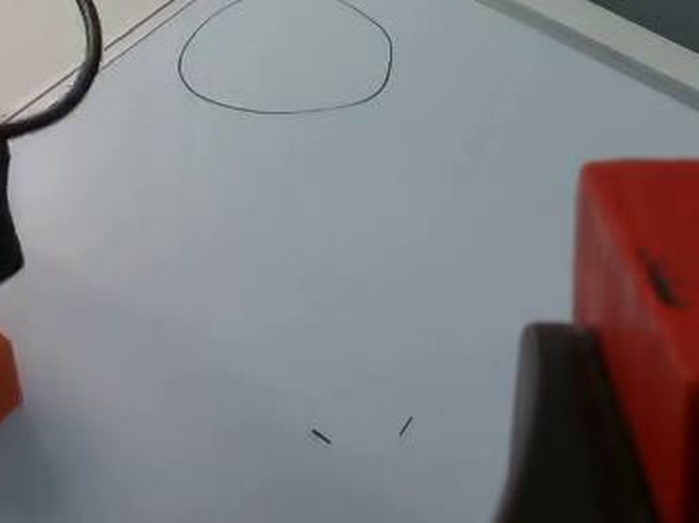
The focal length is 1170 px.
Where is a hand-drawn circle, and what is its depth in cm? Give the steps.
Location: (284, 51)
Opposite edges: (182, 51), (391, 51)
Size in the image = 391 - 182 = 209 px
Real size ≈ 13.3 cm
Distance from the camera = focal length × real size / size in the image = 1170 × 13.3 / 209 = 74.5 cm
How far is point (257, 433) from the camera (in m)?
0.554
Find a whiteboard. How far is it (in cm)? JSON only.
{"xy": [296, 220], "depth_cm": 64.9}
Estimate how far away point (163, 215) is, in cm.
64.1
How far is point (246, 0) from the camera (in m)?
0.781
